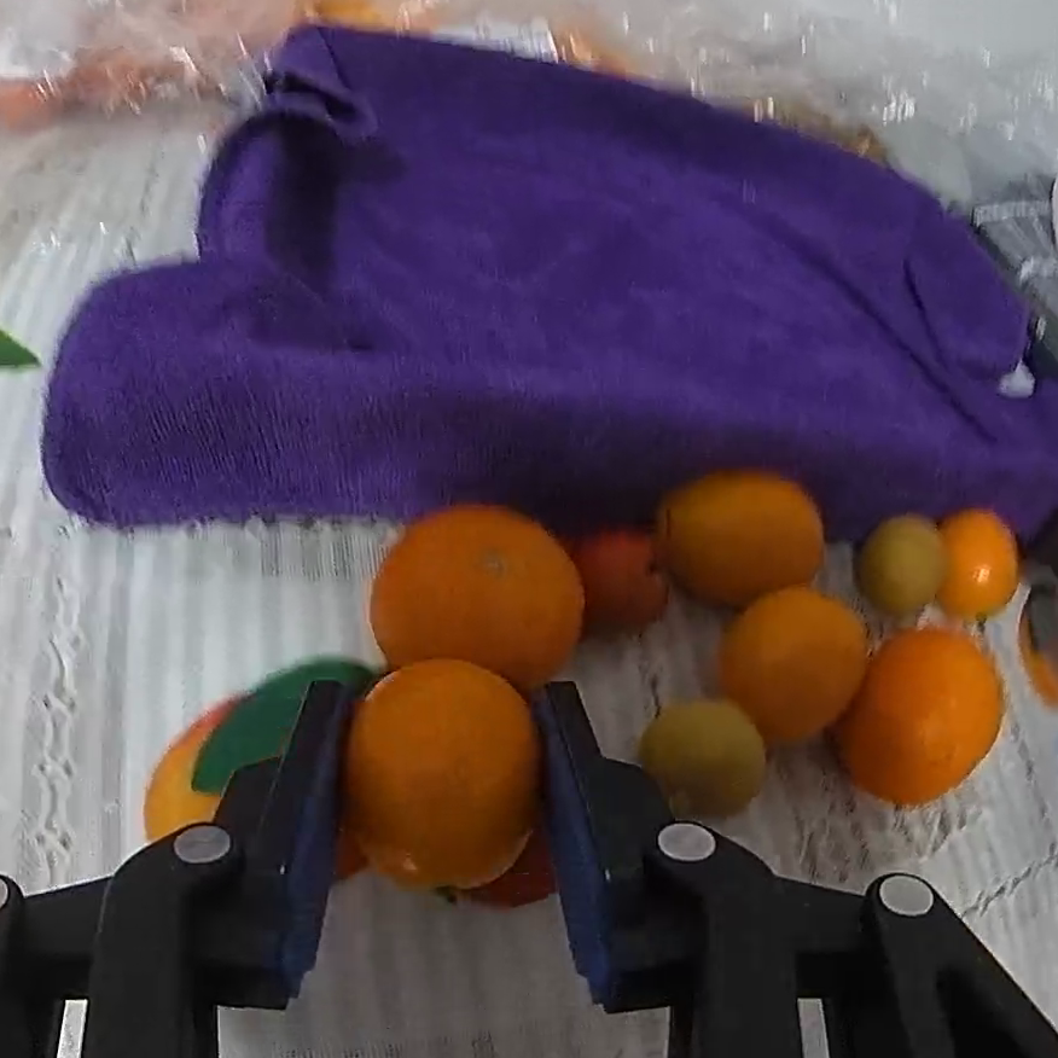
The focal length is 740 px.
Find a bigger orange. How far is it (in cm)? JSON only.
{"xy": [475, 583], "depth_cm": 12.8}
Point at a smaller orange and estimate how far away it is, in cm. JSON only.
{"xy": [984, 562], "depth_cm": 16.9}
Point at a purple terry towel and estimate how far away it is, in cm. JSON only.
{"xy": [562, 295], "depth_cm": 21.8}
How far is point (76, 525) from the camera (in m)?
0.15
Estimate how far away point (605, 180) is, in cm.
27.4
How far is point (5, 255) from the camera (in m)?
0.19
